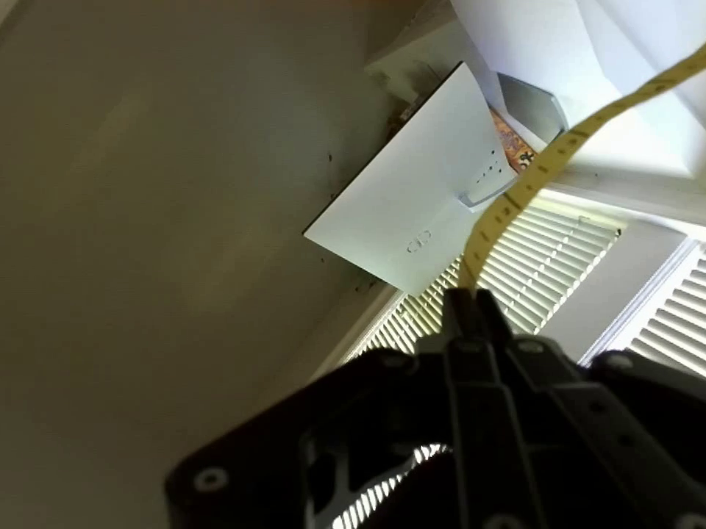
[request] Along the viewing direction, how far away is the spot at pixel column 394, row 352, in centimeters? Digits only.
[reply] 12.1
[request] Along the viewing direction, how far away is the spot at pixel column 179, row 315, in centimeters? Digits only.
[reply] 181.9
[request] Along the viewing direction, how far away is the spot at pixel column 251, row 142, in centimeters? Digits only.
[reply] 172.2
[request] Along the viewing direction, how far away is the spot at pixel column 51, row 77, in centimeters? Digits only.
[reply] 158.0
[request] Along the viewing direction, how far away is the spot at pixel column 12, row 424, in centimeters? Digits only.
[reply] 178.2
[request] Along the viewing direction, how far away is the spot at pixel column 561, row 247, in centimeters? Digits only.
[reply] 108.5
